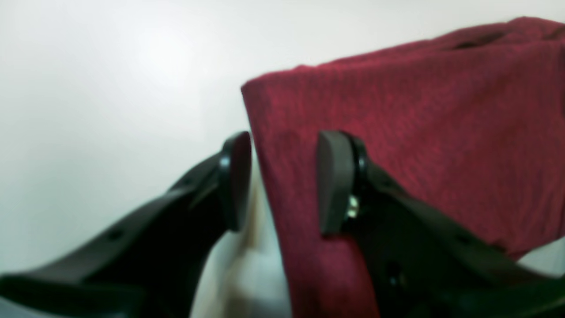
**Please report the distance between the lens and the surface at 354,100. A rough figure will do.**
Roughly 128 mm.

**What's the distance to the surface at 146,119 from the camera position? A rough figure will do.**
Roughly 117 mm.

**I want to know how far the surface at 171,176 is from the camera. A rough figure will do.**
Roughly 119 mm.

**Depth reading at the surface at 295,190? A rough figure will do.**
Roughly 118 mm.

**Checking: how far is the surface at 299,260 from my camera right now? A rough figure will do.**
Roughly 118 mm.

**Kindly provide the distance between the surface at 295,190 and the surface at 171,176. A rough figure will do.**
Roughly 62 mm.

